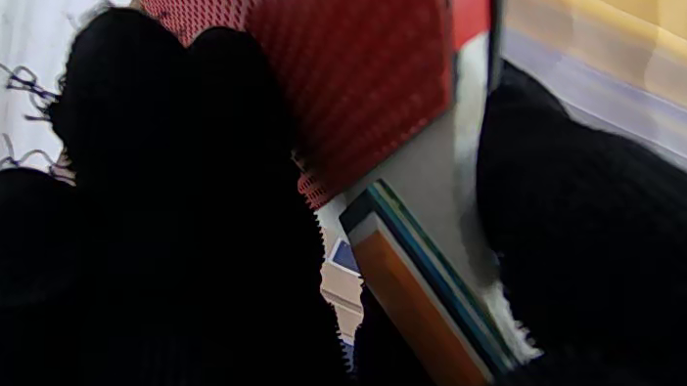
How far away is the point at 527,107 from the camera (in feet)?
0.28

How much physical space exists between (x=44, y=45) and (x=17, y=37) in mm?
37

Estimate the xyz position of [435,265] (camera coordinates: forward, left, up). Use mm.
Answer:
(96, -15, -12)

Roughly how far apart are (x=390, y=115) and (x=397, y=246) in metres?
0.02

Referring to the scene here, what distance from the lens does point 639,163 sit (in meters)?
0.07

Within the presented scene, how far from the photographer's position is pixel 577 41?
0.55m

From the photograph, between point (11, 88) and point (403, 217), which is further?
point (11, 88)

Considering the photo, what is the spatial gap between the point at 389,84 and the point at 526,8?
0.52 metres

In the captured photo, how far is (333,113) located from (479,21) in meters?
0.04

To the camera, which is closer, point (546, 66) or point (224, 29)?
point (224, 29)

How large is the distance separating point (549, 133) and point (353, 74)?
32 millimetres

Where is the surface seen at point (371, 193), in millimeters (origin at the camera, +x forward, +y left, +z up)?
(100, -5, 0)

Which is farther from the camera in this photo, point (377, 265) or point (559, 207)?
point (377, 265)

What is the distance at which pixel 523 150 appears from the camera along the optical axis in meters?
0.08

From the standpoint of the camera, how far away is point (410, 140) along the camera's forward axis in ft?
0.29

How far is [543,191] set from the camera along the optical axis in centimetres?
7.6

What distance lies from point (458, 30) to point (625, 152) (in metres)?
0.03

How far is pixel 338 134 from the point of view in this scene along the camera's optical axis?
102mm

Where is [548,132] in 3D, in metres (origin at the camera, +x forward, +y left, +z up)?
(0.081, -0.030, 0.009)

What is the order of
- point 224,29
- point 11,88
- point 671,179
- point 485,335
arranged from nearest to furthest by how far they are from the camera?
point 671,179 → point 485,335 → point 224,29 → point 11,88

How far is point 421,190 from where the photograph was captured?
0.09 m

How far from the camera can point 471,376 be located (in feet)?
0.32

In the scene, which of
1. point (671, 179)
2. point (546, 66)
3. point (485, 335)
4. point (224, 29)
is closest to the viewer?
point (671, 179)
